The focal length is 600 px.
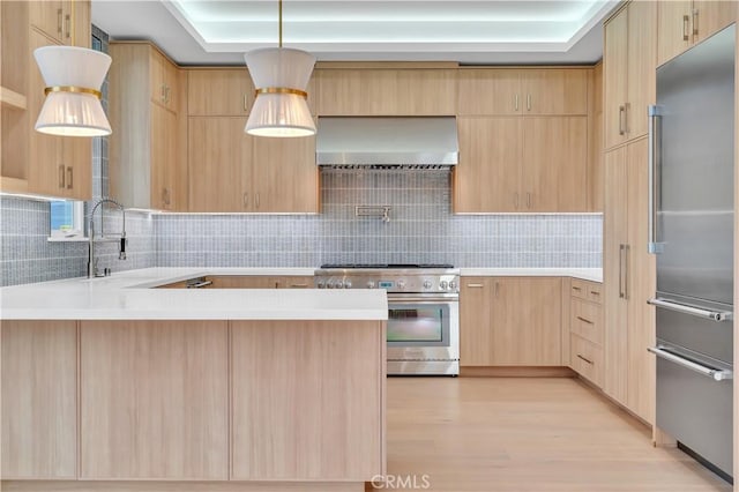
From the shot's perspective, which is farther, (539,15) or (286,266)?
(286,266)

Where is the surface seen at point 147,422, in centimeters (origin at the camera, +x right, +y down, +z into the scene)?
(-96, 76, 260)

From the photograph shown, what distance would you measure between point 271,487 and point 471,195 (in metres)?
3.30

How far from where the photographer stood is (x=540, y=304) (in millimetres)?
4984

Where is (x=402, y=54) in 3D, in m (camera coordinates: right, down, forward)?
(0.27, -1.60, 5.00)

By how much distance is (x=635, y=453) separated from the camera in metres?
3.24

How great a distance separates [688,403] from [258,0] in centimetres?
383

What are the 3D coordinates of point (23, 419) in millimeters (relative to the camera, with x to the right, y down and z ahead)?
(-1498, 753, 2594)

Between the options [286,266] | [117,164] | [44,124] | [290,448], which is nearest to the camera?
[44,124]

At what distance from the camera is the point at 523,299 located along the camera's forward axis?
196 inches

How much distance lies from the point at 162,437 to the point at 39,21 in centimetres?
217

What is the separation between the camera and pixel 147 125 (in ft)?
15.1

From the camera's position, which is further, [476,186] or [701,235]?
[476,186]

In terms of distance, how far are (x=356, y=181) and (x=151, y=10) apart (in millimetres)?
2305

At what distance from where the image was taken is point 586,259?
5.59m

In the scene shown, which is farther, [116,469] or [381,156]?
[381,156]

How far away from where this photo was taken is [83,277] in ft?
13.4

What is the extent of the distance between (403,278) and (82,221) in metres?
2.48

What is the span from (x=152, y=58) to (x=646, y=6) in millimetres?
3487

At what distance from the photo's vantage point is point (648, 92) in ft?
11.3

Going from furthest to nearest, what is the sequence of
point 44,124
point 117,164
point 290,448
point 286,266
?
point 286,266 > point 117,164 > point 290,448 > point 44,124

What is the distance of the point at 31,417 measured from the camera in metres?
2.59

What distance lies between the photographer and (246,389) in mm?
2592
